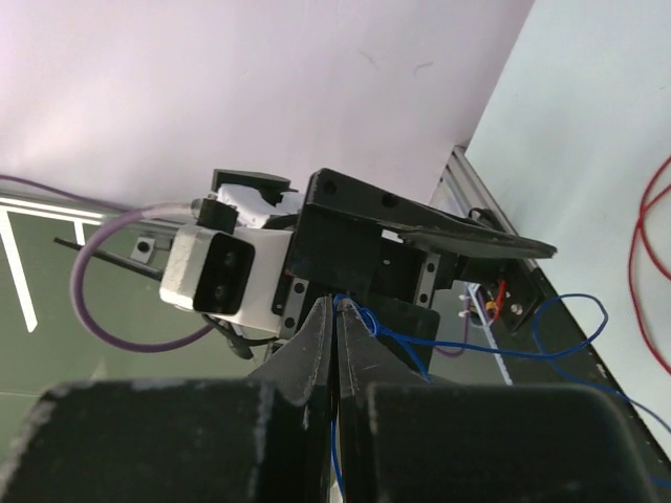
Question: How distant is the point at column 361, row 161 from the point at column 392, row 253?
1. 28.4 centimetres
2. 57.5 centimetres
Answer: 2.

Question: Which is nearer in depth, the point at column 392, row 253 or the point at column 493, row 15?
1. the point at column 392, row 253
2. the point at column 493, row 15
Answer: 1.

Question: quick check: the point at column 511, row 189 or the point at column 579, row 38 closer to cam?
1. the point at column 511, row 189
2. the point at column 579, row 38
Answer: 2.

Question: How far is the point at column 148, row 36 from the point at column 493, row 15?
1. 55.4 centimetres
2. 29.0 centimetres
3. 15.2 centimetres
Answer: 1.

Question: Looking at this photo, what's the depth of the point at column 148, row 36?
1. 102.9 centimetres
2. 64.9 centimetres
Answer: 2.

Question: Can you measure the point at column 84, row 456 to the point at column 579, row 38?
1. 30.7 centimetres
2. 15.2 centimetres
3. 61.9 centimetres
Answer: 3.

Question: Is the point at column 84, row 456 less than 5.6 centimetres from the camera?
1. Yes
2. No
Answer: 1.

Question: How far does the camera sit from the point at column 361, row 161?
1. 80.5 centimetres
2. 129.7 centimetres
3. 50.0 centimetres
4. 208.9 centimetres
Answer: 1.

